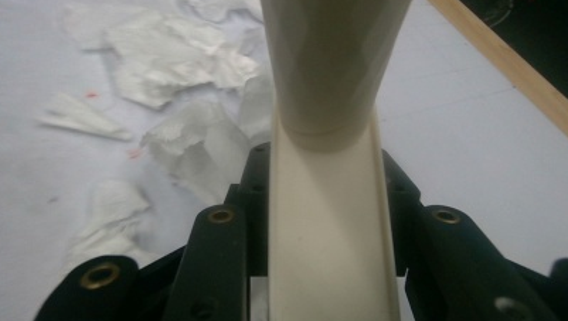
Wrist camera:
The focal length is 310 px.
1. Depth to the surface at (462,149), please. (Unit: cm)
Approximately 20.3 centimeters.
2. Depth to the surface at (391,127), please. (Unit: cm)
Approximately 19.8 centimeters.
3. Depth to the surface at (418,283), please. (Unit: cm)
Approximately 6.8 centimeters.
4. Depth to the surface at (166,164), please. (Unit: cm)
Approximately 14.9 centimeters.
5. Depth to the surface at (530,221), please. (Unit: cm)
Approximately 18.2 centimeters.
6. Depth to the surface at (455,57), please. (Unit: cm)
Approximately 26.5 centimeters.
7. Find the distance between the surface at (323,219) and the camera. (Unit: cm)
Maybe 7.5 centimeters.
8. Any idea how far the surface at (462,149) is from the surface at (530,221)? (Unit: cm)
I'd say 5.7 centimeters.
